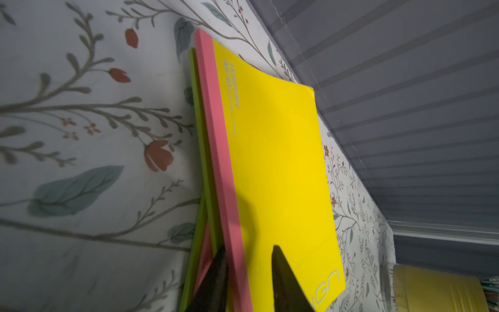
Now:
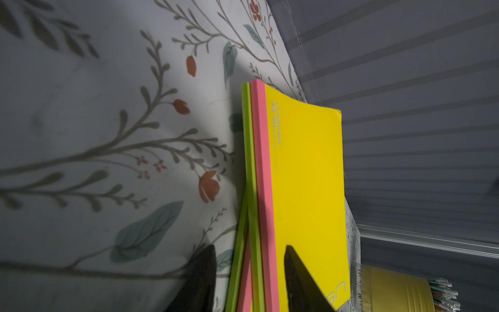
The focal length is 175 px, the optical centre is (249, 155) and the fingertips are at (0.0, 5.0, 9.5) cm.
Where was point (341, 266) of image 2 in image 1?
[332, 252]
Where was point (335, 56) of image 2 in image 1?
[323, 30]
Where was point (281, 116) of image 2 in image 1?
[239, 80]
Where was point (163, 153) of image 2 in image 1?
[96, 117]
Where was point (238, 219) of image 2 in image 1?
[200, 193]
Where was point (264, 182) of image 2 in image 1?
[217, 140]
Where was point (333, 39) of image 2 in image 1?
[317, 12]
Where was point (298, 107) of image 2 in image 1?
[262, 76]
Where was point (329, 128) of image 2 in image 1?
[301, 103]
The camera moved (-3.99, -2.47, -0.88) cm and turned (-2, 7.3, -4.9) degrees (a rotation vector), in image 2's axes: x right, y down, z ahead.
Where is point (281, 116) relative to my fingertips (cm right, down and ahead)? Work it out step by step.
Match in image 1: (239, 80)
Lens distortion: small
Corrected for the turn = (239, 80) rotated by (2, -7.3, 4.9) degrees = (223, 70)
Parallax in x = 223 − 281 = -58 px
Pixels from centre = 223 − 249 = -26 px
Depth = (focal length × move right − pixels from centre × move ahead) / parallax = (175 × (-3.99) − (-26) × (-0.88)) / (-58) = (-698.25 − 22.88) / (-58) = -721.13 / (-58) = 12.4 cm
Right of the camera ≈ 2.3 cm
Down from the camera ≈ -2.6 cm
Offset = (right, down, depth) − fingertips = (2.3, -2.6, 12.4) − (0.0, 5.0, 9.5) = (2.3, -7.6, 2.9) cm
Between the fingers? no
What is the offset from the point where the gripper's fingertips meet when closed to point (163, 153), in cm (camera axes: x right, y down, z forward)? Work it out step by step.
Match in image 1: (96, 117)
Lens distortion: small
Corrected for the turn = (96, 117) rotated by (2, -7.3, 4.9) degrees = (54, 89)
Parallax in x = 54 − 163 = -109 px
Pixels from centre = 54 − 249 = -195 px
Depth = (focal length × move right − pixels from centre × move ahead) / parallax = (175 × (-3.99) − (-195) × (-0.88)) / (-109) = (-698.25 − 171.6) / (-109) = -869.85 / (-109) = 8.0 cm
Right of the camera = (x − centre x) × depth / focal length = (163 − 249) × 8.0 / 175 = -3.9 cm
Down from the camera = (y − centre y) × depth / focal length = (153 − 155) × 8.0 / 175 = -0.1 cm
Offset = (right, down, depth) − fingertips = (-3.9, -0.1, 8.0) − (0.0, 5.0, 9.5) = (-3.9, -5.1, -1.5) cm
Between the fingers? no
